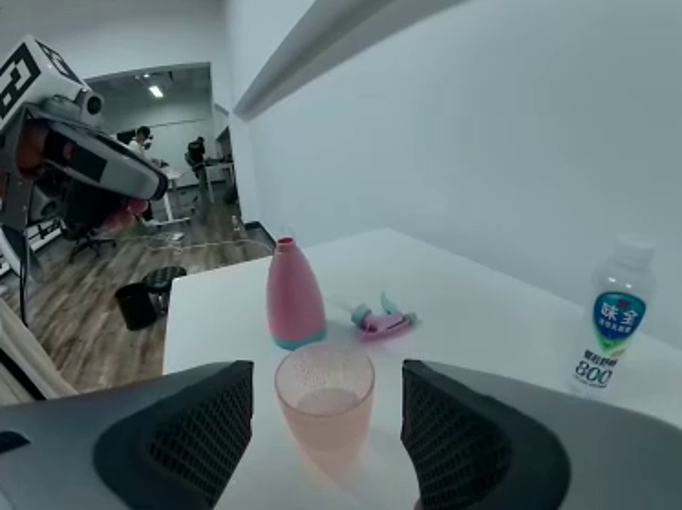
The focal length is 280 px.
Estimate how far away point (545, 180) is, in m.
0.415
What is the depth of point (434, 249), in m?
0.638
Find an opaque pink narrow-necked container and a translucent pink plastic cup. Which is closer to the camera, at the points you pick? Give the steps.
Opaque pink narrow-necked container: at (297, 318), depth ≈ 36.0 cm
Translucent pink plastic cup: at (324, 382), depth ≈ 24.0 cm
Compare the depths: 24.0 < 36.0
Answer: translucent pink plastic cup
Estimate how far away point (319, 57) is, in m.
1.163
